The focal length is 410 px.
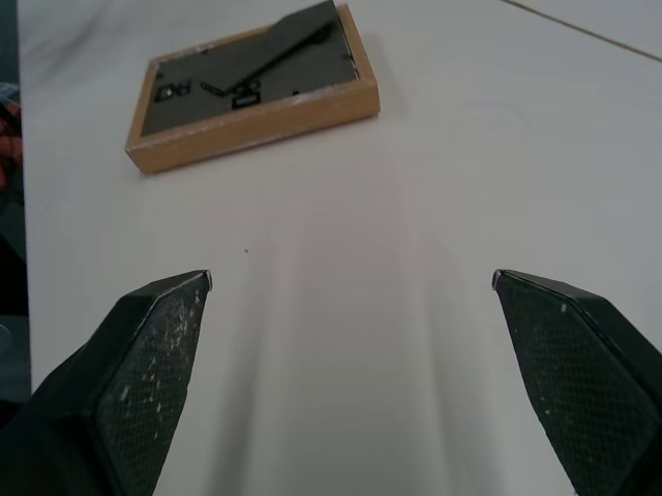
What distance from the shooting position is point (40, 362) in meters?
0.181

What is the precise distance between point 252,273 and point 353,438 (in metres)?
0.084

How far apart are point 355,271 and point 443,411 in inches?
2.63

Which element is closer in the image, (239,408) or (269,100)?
(239,408)

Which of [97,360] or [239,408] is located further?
[239,408]

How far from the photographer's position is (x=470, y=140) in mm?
209

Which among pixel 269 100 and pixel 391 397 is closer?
pixel 391 397

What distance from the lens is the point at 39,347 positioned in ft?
0.610

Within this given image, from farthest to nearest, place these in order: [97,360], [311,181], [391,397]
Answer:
1. [311,181]
2. [391,397]
3. [97,360]

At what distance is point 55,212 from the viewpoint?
238 millimetres

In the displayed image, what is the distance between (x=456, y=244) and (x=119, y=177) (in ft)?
0.656

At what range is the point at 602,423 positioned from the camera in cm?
6.5

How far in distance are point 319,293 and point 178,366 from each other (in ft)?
0.328

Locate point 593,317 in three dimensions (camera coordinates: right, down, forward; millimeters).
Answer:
(45, 12, 68)

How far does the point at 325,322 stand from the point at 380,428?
4.6 cm

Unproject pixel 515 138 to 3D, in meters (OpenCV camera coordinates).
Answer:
(0.095, -0.054, 0.203)

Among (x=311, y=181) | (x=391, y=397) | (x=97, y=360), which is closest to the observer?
(x=97, y=360)

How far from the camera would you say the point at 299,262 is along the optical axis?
18.8 cm

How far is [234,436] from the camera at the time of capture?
0.152 meters

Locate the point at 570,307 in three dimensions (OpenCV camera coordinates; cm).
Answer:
(4.3, 1.1, 7.2)

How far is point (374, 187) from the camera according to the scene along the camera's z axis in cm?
20.5

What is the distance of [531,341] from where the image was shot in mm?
87

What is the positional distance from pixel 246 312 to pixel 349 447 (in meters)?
0.070
